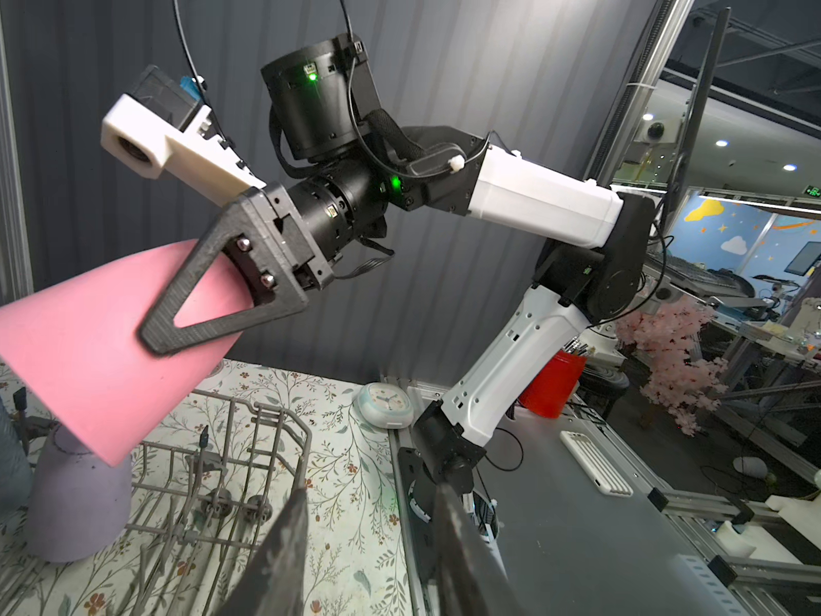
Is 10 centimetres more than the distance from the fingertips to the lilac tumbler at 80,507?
nope

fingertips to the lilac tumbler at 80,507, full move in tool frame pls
left: 24.4 centimetres / down: 18.5 centimetres / forward: 13.2 centimetres

